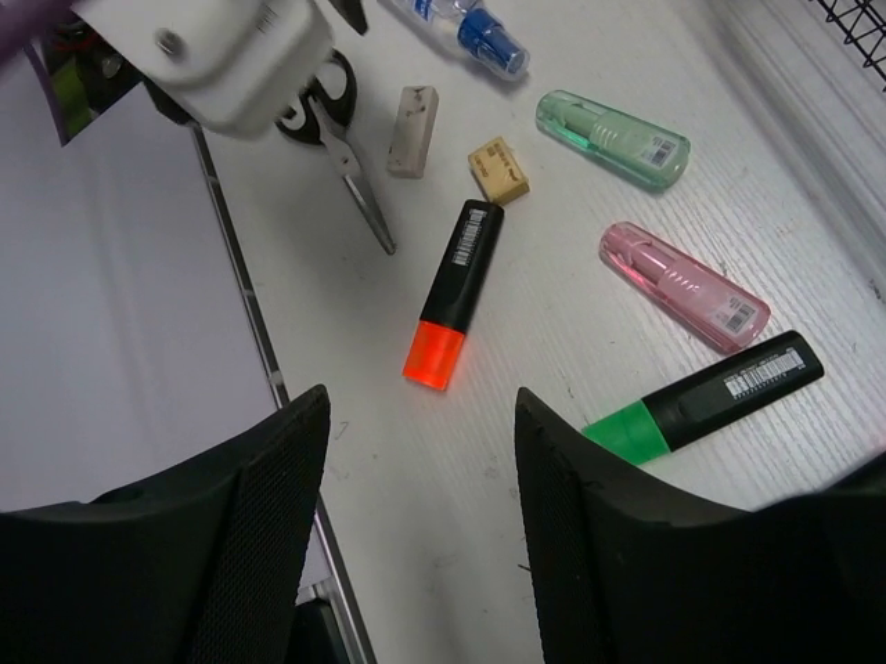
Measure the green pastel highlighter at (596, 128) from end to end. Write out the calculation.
Actual size ~ 8.6 cm
Endpoints: (540, 100), (682, 171)
Apparent size = sqrt((682 - 540)**2 + (171 - 100)**2) = 159 px
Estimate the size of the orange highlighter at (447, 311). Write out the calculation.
Actual size ~ 10.5 cm
Endpoints: (422, 383), (487, 202)
Apparent size = sqrt((487 - 422)**2 + (383 - 202)**2) = 192 px
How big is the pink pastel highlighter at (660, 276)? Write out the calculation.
Actual size ~ 8.4 cm
Endpoints: (601, 240), (756, 335)
Apparent size = sqrt((756 - 601)**2 + (335 - 240)**2) = 182 px
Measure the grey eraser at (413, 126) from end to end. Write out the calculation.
Actual size ~ 5.7 cm
Endpoints: (403, 176), (423, 85)
Apparent size = sqrt((423 - 403)**2 + (176 - 85)**2) = 93 px
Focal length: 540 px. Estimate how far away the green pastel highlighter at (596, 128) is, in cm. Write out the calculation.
Distance from the camera = focal length * actual size / apparent size = 540 * 8.6 / 159 = 29.2 cm
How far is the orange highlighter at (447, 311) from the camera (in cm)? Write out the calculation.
Distance from the camera = focal length * actual size / apparent size = 540 * 10.5 / 192 = 29.5 cm
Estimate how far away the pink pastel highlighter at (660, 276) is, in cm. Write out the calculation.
Distance from the camera = focal length * actual size / apparent size = 540 * 8.4 / 182 = 24.9 cm
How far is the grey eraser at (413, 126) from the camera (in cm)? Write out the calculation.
Distance from the camera = focal length * actual size / apparent size = 540 * 5.7 / 93 = 33.1 cm
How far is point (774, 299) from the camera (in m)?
0.249
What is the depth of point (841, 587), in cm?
3.3
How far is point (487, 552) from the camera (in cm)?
27.7
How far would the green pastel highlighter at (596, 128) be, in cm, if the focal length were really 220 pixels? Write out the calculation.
Distance from the camera = focal length * actual size / apparent size = 220 * 8.6 / 159 = 11.9 cm
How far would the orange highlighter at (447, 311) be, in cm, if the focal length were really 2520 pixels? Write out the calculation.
Distance from the camera = focal length * actual size / apparent size = 2520 * 10.5 / 192 = 137.8 cm
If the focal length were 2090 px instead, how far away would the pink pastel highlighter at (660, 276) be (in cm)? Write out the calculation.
Distance from the camera = focal length * actual size / apparent size = 2090 * 8.4 / 182 = 96.5 cm
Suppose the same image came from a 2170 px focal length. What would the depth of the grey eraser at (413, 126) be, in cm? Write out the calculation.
Distance from the camera = focal length * actual size / apparent size = 2170 * 5.7 / 93 = 133.0 cm
